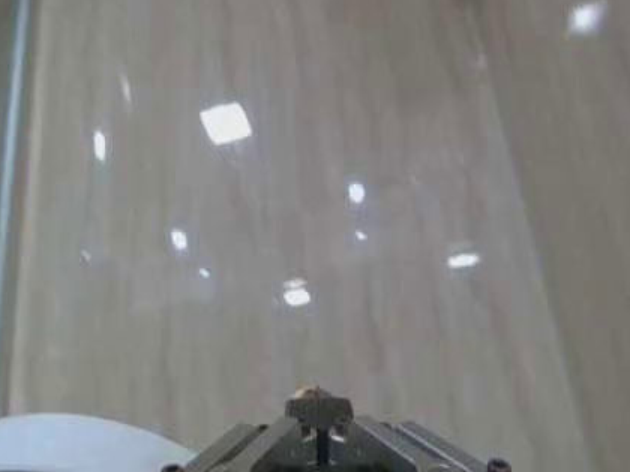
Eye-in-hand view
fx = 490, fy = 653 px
Pixel (176, 259) has a depth from the camera of 89.0 cm.
From the lens, pixel (314, 249) is about 85.1 cm away.
The straight-line distance between pixel (314, 249) and pixel (42, 258) is 54.0 cm.
Pixel (378, 69) lies at roughly 100.1 cm from the camera.
Comparing pixel (48, 23) and pixel (258, 128), the more distant object is pixel (48, 23).
From the lens, pixel (114, 155) is about 102.5 cm away.
